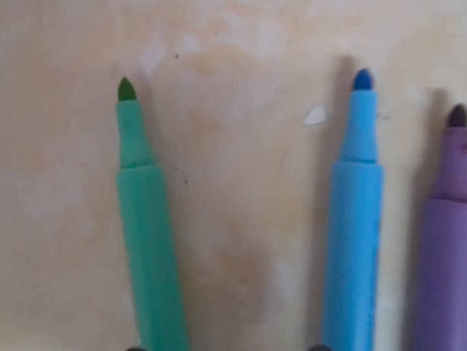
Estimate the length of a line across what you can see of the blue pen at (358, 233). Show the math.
Physical size ≈ 1.4 cm
Edges: (327, 232), (379, 235)
Size in the image = √((379 − 327)² + (235 − 232)²) = 52 px
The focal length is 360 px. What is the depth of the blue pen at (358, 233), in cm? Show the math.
Distance = focal length × physical size / size in the image = 360 × 1.4 / 52 = 9.7 cm
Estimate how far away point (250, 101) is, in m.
0.117
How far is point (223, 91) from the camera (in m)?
0.118
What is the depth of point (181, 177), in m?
0.120
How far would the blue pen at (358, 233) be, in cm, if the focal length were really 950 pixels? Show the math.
Distance = focal length × physical size / size in the image = 950 × 1.4 / 52 = 25.6 cm
